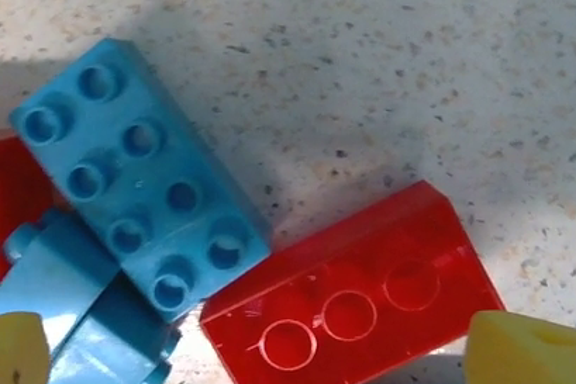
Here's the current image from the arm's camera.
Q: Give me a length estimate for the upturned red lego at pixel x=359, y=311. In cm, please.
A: About 6.3 centimetres.
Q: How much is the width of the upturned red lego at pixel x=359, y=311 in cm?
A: About 3.6 centimetres.
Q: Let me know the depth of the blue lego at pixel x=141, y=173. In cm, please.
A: About 12.9 centimetres.
